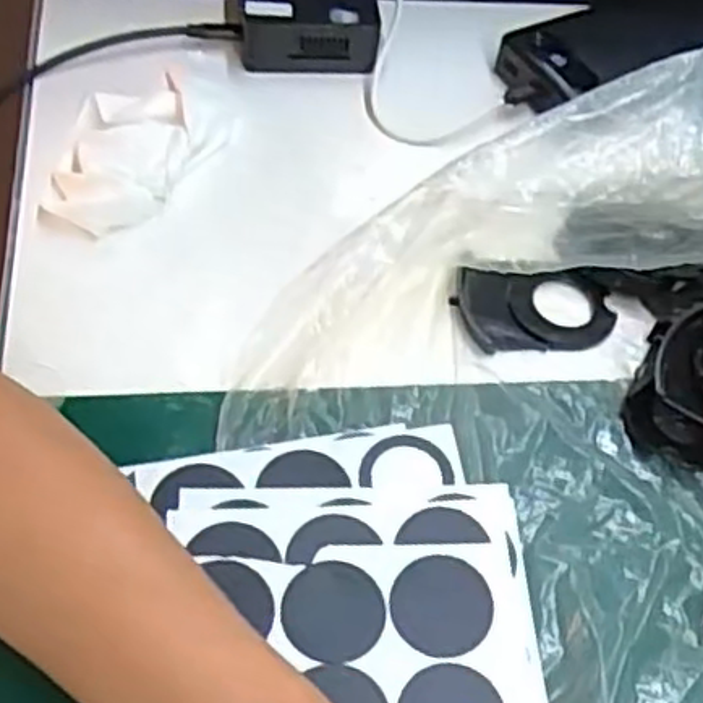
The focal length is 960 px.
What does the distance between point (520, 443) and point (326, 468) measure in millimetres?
87

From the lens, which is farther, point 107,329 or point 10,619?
point 107,329

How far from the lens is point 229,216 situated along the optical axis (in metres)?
0.496

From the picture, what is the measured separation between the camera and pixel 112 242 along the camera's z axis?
18.67 inches

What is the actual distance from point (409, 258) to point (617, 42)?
0.690 ft

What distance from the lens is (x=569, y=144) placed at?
0.433m

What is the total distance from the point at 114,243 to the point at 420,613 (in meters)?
0.234

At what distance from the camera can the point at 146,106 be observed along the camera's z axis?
518 mm

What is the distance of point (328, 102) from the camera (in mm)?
558

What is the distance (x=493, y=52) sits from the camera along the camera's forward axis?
1.955 ft

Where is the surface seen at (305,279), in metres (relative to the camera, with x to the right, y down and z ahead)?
(-0.019, -0.030, 0.398)

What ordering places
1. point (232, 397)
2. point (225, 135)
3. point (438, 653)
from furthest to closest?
point (225, 135), point (232, 397), point (438, 653)

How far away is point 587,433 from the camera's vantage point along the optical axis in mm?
432

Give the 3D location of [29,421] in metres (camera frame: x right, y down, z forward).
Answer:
(-0.116, 0.025, 0.345)

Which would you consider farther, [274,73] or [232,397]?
[274,73]

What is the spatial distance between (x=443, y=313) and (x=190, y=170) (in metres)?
0.151

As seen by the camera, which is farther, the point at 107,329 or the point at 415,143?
the point at 415,143

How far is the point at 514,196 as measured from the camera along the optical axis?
428mm

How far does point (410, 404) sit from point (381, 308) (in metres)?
0.053

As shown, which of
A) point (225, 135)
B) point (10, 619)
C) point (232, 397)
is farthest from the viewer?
point (225, 135)

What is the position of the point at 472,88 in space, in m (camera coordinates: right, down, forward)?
(0.071, -0.155, 0.576)

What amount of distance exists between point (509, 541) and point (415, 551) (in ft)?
0.129

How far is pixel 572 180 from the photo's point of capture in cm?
42.6
